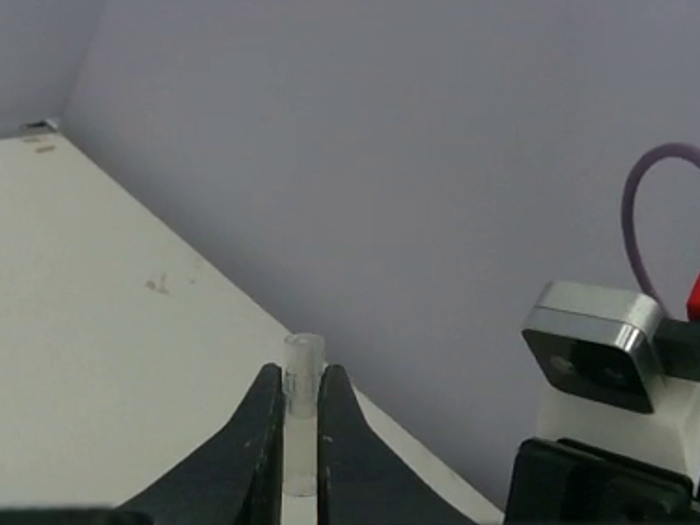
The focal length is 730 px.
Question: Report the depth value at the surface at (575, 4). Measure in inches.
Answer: about 25.9 in

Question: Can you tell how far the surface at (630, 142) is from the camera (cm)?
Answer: about 66.6 cm

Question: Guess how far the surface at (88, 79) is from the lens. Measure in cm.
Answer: about 89.6 cm

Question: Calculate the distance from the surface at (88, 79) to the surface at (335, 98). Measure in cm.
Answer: about 33.4 cm

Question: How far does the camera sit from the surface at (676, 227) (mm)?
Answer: about 661 mm

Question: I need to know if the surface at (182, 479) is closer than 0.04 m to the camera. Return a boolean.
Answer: false

